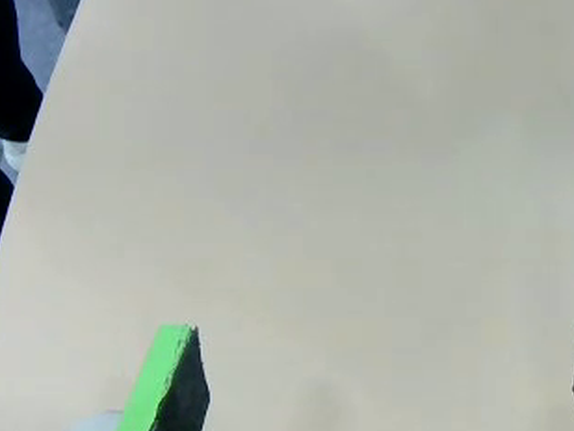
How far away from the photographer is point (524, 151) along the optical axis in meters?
0.328

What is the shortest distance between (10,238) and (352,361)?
19.9 cm

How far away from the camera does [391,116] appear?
348 millimetres

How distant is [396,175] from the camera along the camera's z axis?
0.334 meters

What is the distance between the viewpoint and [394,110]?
0.349 meters

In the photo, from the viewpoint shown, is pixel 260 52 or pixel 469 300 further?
pixel 260 52

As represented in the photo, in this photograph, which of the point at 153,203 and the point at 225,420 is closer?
the point at 225,420

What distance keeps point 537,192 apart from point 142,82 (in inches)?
9.02

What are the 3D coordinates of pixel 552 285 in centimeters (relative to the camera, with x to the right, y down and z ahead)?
(12.4, 3.5, 29.9)

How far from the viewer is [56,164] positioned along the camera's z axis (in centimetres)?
37.2

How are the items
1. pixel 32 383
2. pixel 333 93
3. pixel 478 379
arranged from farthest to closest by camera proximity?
1. pixel 333 93
2. pixel 32 383
3. pixel 478 379

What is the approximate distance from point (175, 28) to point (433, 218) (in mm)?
194

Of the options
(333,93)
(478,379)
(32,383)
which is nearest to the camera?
(478,379)

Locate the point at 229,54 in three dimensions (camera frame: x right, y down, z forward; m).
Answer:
(-0.034, -0.091, 0.380)

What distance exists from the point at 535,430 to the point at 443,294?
0.251 feet

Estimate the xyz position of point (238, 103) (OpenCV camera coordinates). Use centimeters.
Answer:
(-2.7, -6.1, 36.6)

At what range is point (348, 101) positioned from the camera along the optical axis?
355mm

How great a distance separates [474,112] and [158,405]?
0.273 metres

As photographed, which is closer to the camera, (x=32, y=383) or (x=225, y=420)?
(x=225, y=420)

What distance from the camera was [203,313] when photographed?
32.4 centimetres

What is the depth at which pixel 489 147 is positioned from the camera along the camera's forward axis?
0.332 m

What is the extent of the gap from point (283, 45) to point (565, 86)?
0.526ft

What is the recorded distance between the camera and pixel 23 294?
1.128ft
